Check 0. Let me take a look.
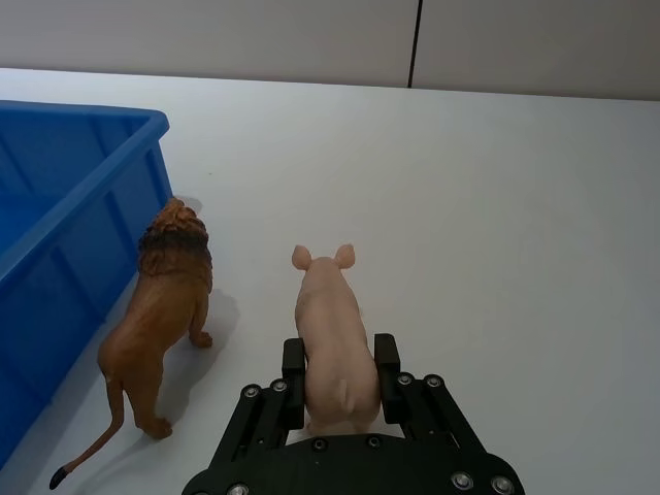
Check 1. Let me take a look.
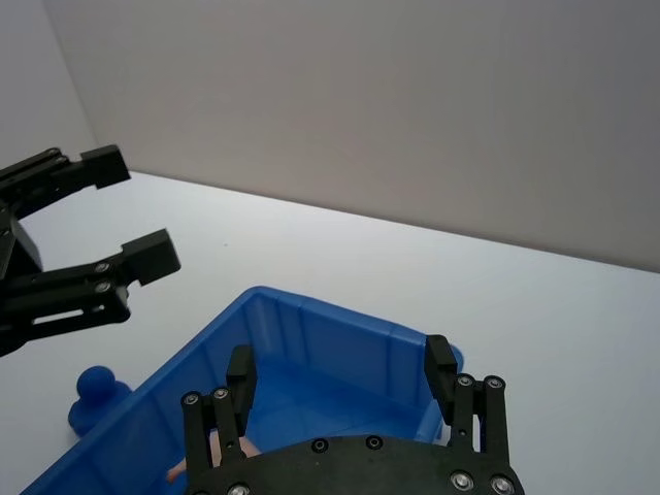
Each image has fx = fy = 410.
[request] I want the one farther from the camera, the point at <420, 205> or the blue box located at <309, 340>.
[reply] the point at <420, 205>
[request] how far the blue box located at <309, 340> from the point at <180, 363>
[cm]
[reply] about 10.1 centimeters
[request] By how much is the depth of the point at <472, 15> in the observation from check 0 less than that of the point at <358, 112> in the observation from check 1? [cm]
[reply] 7.5 centimeters
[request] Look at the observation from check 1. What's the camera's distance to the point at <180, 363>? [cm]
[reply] about 27.8 centimeters
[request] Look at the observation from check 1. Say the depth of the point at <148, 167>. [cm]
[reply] about 77.2 centimeters
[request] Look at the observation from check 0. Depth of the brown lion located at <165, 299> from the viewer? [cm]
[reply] about 17.4 centimeters
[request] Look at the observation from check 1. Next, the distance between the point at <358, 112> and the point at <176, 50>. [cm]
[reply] about 29.8 centimeters
